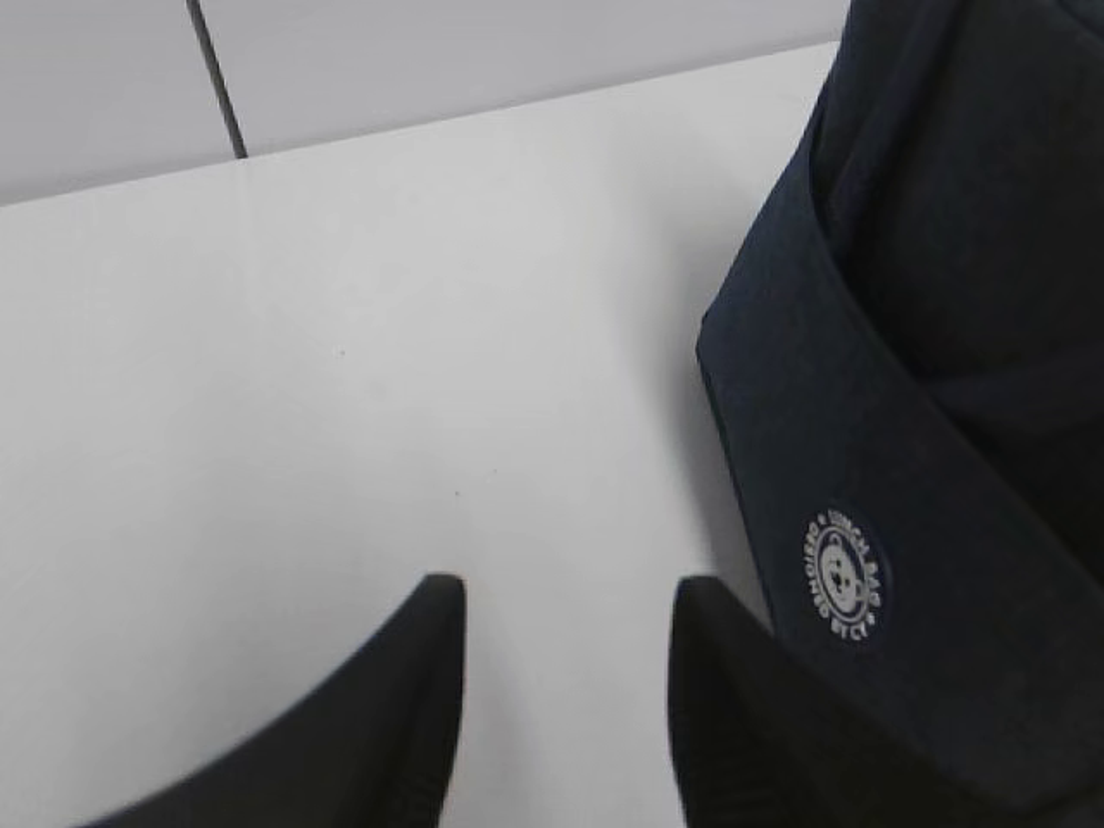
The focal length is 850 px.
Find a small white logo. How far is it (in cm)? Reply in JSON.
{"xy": [840, 568], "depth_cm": 23.6}
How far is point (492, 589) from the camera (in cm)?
30.4
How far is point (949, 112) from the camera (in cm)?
20.8
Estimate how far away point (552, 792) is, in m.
0.261
